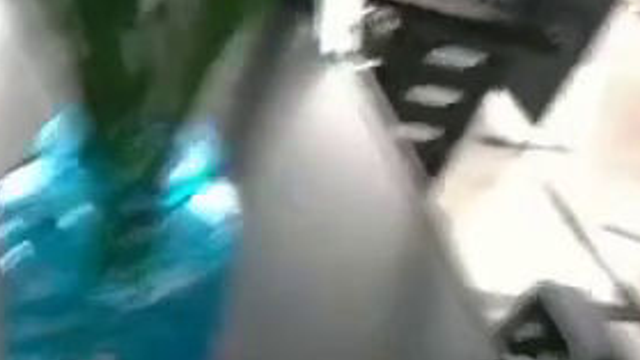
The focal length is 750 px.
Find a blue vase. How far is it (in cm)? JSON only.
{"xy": [83, 312], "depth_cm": 15.6}
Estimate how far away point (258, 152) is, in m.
0.434
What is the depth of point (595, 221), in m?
2.300
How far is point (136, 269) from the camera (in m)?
0.152
